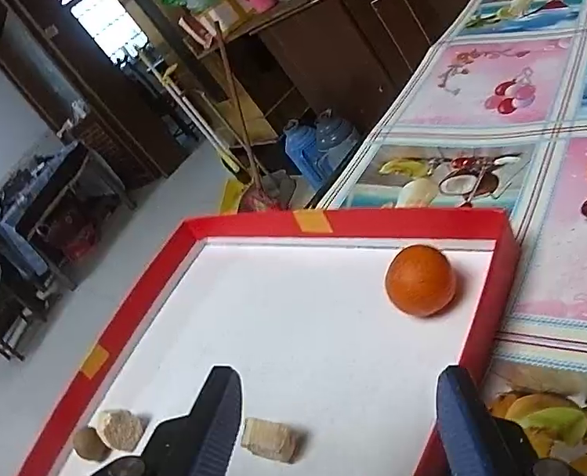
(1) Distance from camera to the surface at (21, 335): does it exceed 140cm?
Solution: Yes
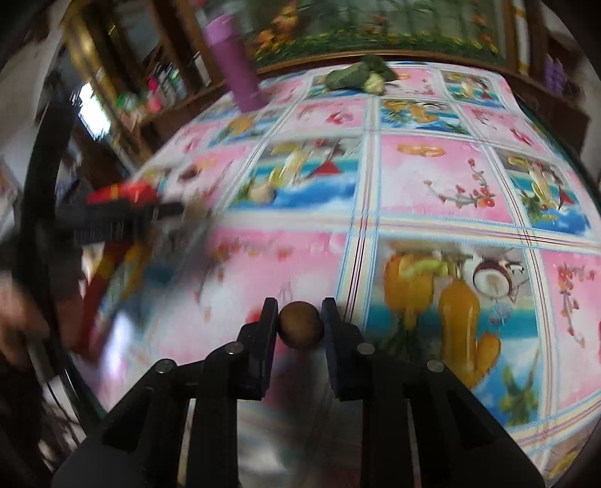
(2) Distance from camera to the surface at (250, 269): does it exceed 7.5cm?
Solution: Yes
